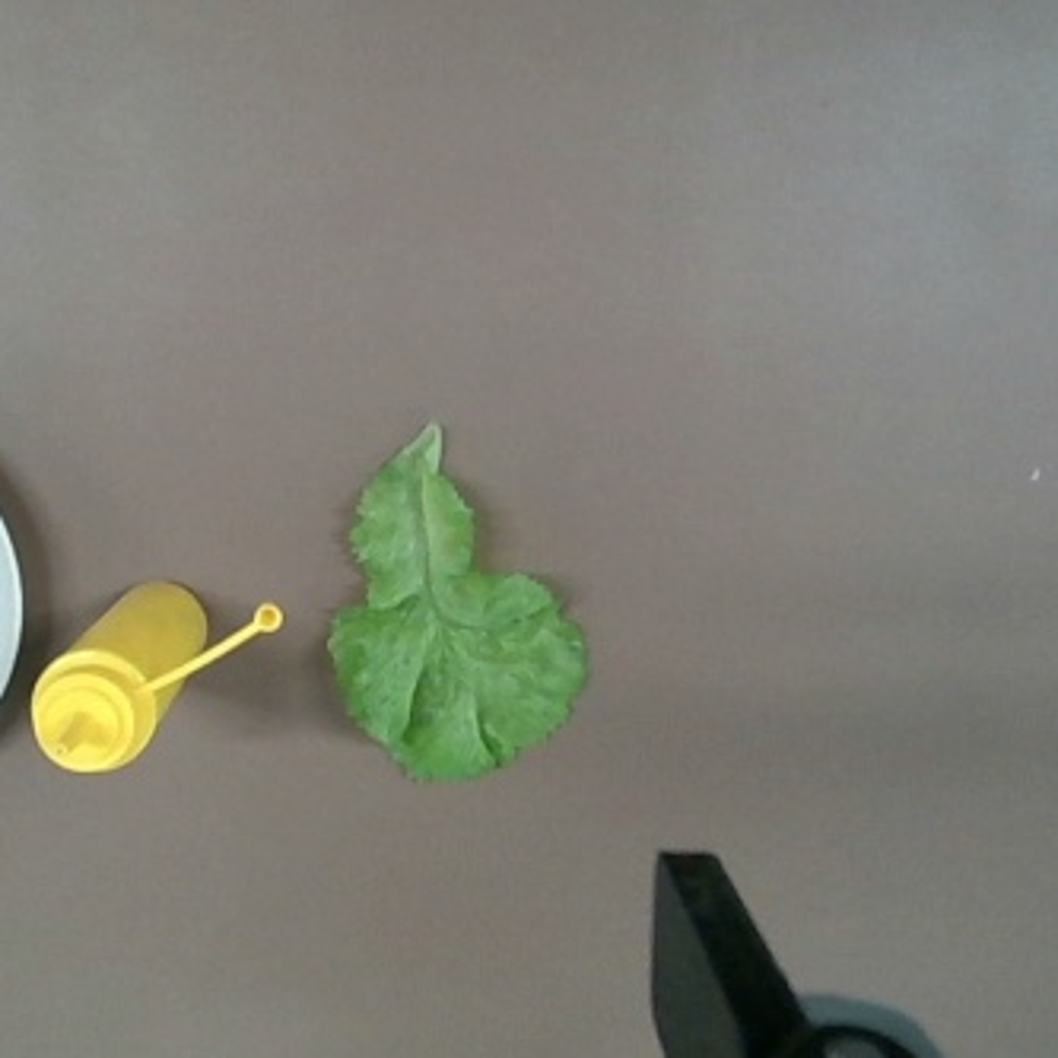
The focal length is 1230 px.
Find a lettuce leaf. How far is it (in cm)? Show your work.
Pixel: (455, 627)
Endpoints: (353, 513), (519, 750)
Apparent size = sqrt((519 - 353)**2 + (750 - 513)**2) = 289 px
Real size ~ 14.3 cm
Depth = focal length * real size / apparent size = 1230 * 14.3 / 289 = 60.9 cm
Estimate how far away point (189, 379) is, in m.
0.594
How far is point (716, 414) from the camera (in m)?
0.596
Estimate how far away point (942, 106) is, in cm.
58.2
